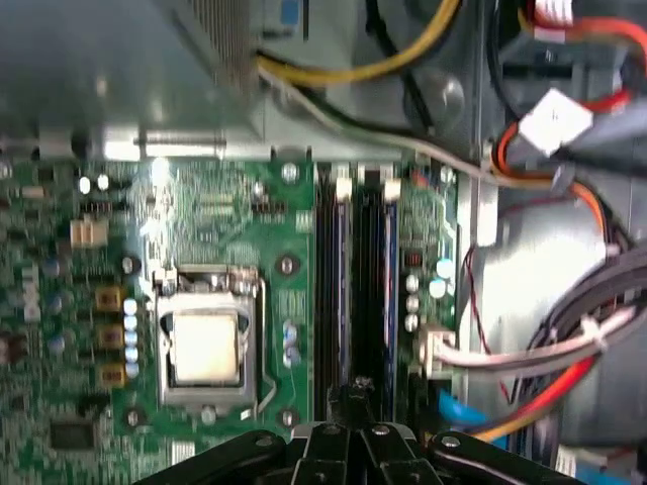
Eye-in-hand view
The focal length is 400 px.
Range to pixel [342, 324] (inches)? Depth: 7 in.
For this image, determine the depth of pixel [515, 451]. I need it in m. It's about 0.15 m away.
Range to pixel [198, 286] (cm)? That's 19 cm.
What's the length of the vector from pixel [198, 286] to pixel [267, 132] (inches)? Roughly 3 in in a straight line.
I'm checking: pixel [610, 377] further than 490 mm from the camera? No.
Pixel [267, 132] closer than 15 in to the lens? Yes.
